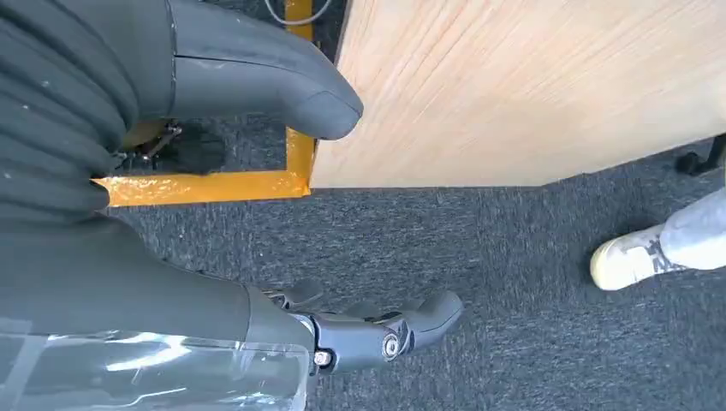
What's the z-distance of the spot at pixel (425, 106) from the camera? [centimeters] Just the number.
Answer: 41.2
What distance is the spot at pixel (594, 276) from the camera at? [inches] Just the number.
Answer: 34.7
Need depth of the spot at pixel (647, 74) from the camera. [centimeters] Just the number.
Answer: 35.4
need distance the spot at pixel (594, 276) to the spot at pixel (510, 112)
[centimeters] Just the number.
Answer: 64.9
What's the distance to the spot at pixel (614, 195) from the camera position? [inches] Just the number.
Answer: 37.6
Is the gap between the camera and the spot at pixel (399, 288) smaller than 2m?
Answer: Yep.
